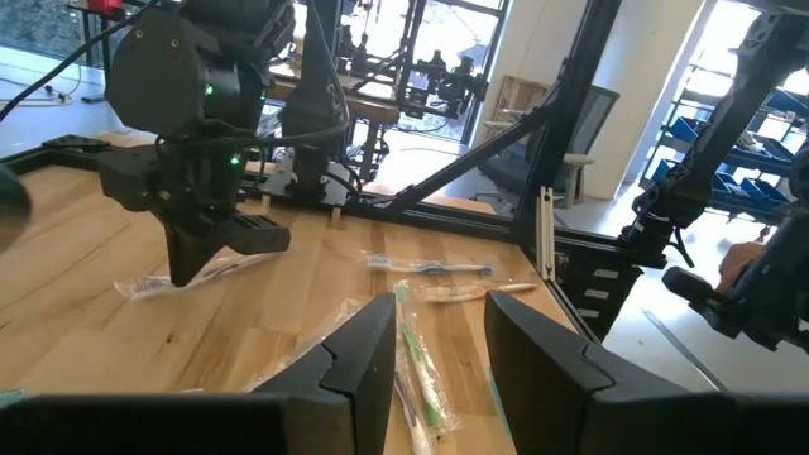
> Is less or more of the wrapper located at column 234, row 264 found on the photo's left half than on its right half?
More.
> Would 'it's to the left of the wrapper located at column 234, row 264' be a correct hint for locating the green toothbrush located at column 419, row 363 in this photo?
No.
